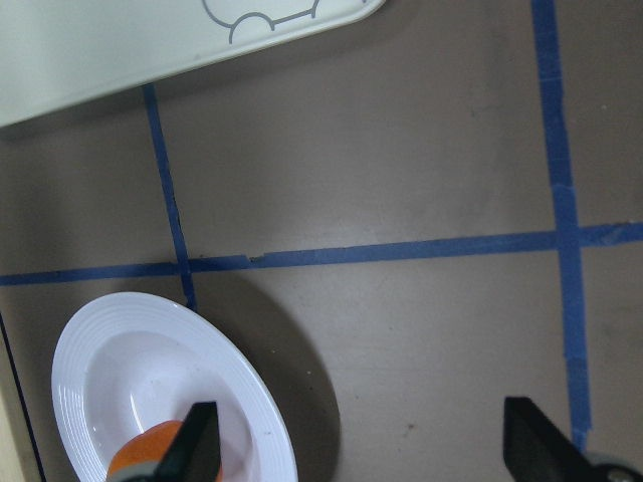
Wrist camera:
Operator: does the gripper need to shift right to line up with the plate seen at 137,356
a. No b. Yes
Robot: a.
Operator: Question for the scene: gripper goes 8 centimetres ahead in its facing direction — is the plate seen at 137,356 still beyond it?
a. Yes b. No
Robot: a.
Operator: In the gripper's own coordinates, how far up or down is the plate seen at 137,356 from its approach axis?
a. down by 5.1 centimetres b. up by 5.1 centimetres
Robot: a.
